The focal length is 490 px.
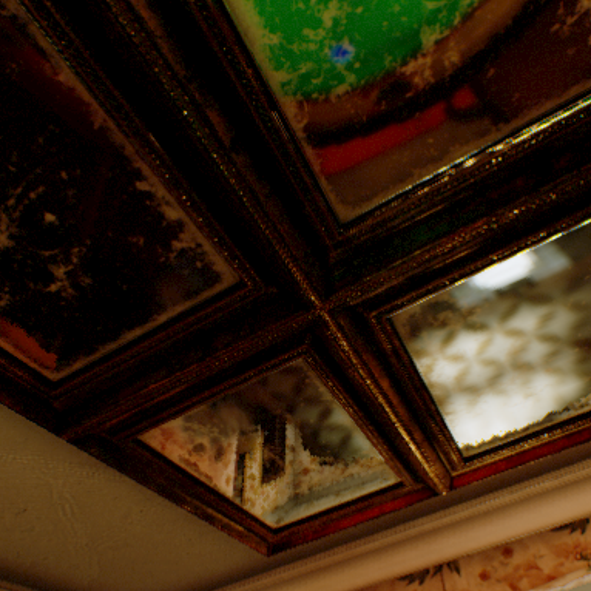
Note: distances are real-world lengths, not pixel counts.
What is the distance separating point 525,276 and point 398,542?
1697mm

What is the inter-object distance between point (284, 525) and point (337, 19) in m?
2.13

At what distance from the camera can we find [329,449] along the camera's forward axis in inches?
77.7

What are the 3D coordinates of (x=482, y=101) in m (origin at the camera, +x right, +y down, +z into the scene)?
(0.41, -0.42, 1.18)

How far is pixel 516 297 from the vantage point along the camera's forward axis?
158 cm

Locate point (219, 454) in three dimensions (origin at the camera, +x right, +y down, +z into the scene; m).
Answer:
(-0.30, 0.64, 1.88)

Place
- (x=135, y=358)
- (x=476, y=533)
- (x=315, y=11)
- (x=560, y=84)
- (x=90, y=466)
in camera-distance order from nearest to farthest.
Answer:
(x=315, y=11) → (x=560, y=84) → (x=135, y=358) → (x=90, y=466) → (x=476, y=533)

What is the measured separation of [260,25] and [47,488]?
1812 millimetres

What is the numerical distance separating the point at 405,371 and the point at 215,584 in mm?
2020

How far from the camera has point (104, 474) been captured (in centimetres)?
188

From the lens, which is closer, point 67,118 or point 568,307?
point 67,118

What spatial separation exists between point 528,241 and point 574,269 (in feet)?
0.82

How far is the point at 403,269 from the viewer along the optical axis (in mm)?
1381

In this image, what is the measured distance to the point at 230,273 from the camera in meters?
1.36

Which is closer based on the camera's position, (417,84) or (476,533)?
(417,84)

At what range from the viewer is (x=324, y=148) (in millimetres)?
1191

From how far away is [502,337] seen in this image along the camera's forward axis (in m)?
1.69

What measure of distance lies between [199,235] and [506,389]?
1327mm

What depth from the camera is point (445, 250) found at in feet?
4.46

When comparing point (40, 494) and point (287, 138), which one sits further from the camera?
point (40, 494)

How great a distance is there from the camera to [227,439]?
1.82 metres

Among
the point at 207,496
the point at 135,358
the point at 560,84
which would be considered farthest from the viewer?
the point at 207,496

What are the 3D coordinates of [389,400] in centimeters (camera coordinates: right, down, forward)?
(34, 38, 173)
